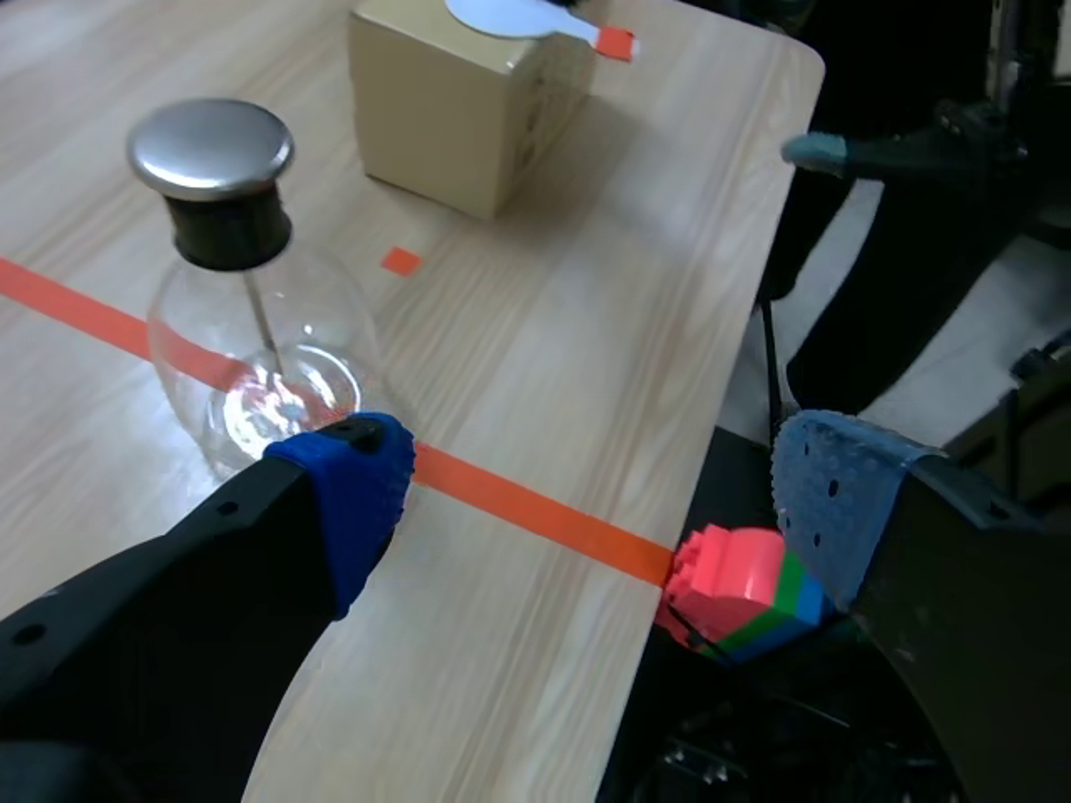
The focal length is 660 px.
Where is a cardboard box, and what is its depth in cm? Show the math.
Location: (462, 107)
Opposite edges: (427, 196), (475, 32)
Span in pixels = √((475 - 427)² + (196 - 32)²) = 171 px
Real span ≈ 10.4 cm
Depth = focal length × real span / span in pixels = 660 × 10.4 / 171 = 40.1 cm
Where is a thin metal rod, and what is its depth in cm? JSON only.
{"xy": [246, 275], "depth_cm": 23.8}
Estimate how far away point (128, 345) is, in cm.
34.3
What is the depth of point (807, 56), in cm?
58.7
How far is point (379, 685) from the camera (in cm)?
27.1
